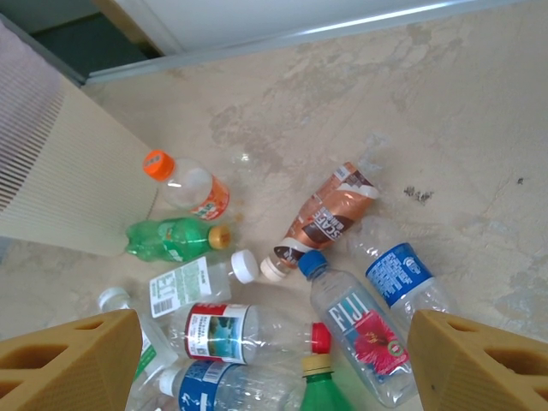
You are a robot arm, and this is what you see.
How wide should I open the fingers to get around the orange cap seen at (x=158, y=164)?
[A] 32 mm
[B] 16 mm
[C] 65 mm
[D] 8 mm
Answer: A
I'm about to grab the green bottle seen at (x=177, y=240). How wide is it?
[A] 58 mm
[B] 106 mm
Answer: A
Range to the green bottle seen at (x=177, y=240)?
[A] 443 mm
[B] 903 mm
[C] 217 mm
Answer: A
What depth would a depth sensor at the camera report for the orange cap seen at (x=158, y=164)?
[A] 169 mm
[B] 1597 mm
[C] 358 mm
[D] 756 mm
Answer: C
